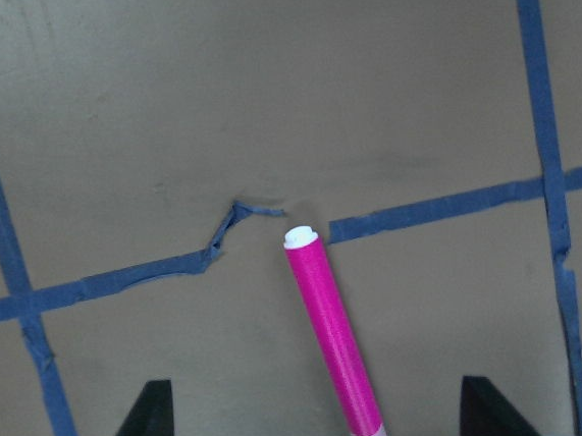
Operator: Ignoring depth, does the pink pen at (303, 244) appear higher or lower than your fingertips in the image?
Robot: higher
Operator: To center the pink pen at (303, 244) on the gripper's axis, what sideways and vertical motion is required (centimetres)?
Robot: 0.2 cm to the left, 4.4 cm up
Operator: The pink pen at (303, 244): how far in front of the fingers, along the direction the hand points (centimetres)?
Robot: 4.1 cm
